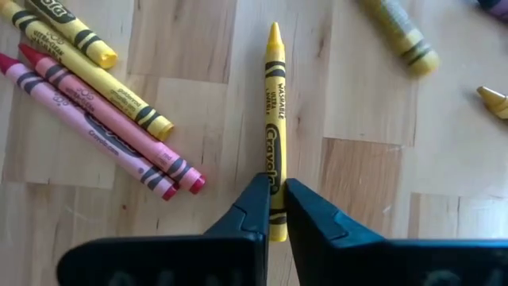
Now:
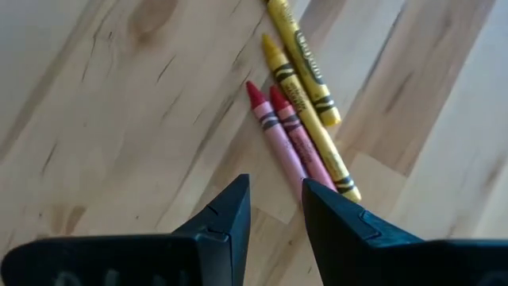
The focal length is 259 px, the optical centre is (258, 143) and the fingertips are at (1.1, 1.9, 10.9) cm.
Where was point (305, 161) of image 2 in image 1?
[90, 111]
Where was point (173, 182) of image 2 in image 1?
out of view
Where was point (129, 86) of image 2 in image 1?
out of view
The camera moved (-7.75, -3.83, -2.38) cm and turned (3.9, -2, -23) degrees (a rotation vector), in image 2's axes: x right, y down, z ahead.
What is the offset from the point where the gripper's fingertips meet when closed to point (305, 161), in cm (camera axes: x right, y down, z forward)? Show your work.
In image 1: (90, 111)
Lens distortion: small
With the camera's turn undone = (90, 111) rotated by (-3.9, 2, 23) degrees = (126, 70)
Parallax in x = 126 − 305 = -179 px
Pixels from centre = 126 − 258 = -132 px
Depth = (focal length × move right − pixels from centre × move ahead) / parallax = (259 × (-7.75) − (-132) × (-2.38)) / (-179) = (-2007.25 − 314.16) / (-179) = -2321.41 / (-179) = 13.0 cm
Right of the camera = (x − centre x) × depth / focal length = (305 − 258) × 13.0 / 259 = 2.4 cm
Down from the camera = (y − centre y) × depth / focal length = (161 − 143) × 13.0 / 259 = 0.9 cm
From the fingertips = (right, down, depth) − fingertips = (2.4, 0.9, 13.0) − (1.1, 1.9, 10.9) = (1.3, -1.0, 2.1) cm
Would the fingertips close on that exact spot? no
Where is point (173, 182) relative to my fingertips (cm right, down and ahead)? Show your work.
In image 1: out of view, so can't triangulate
Depth by eye ≈ 12.5 cm
Right of the camera = (x − centre x) × depth / focal length = (173 − 258) × 12.5 / 259 = -4.1 cm
Down from the camera = (y − centre y) × depth / focal length = (182 − 143) × 12.5 / 259 = 1.9 cm
From the fingertips = (right, down, depth) − fingertips = (-4.1, 1.9, 12.5) − (1.1, 1.9, 10.9) = (-5.2, 0.0, 1.6) cm
Would the fingertips close on that exact spot? no
